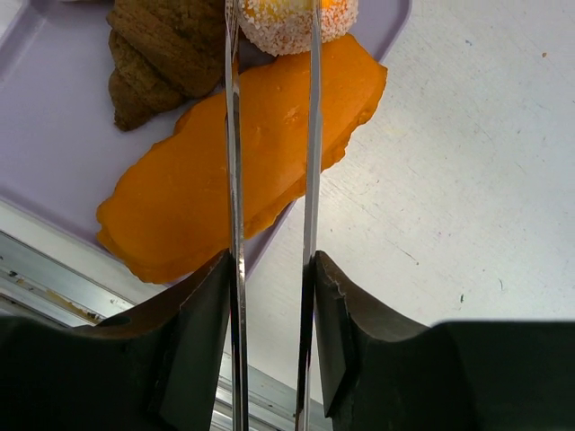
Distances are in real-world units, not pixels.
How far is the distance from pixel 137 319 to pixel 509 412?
7.1 centimetres

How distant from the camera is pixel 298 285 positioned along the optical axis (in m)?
0.299

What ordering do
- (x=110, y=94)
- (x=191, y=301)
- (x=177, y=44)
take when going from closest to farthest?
(x=191, y=301) < (x=177, y=44) < (x=110, y=94)

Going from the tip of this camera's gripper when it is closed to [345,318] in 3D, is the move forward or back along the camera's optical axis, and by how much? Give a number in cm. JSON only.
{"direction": "back", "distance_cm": 6.9}

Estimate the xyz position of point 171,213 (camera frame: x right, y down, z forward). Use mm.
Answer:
(-75, -5, 225)

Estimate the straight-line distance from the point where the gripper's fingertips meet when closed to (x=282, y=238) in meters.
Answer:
0.142

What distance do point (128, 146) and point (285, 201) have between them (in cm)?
12.1

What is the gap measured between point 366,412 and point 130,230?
0.199m

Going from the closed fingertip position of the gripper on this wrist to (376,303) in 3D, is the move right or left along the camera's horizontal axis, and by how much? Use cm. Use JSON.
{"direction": "right", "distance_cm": 2.9}

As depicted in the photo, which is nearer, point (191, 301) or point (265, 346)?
point (191, 301)

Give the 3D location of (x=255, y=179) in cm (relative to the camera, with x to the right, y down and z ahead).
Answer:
(-2.1, -2.7, 23.2)

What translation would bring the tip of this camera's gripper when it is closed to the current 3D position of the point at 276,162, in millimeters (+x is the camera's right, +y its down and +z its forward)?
(-1, -55, 84)

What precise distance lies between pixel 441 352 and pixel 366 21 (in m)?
0.307

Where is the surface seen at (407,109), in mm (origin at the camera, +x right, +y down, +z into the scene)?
(103, -96, 302)

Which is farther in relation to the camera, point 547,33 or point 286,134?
point 547,33

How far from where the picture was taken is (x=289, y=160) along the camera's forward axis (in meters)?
0.234

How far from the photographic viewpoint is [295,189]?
242 mm

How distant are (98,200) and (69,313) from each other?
93 millimetres

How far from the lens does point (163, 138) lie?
25.6cm

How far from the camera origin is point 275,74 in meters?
0.234

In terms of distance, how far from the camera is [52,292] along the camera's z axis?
10.51 inches

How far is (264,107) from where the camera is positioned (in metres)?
0.233

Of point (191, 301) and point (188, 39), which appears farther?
point (188, 39)

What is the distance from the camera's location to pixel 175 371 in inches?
2.80

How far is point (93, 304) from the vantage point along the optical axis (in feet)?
0.887

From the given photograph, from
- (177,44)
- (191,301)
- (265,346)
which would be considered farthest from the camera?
(265,346)

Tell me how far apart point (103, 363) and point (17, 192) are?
25.6cm
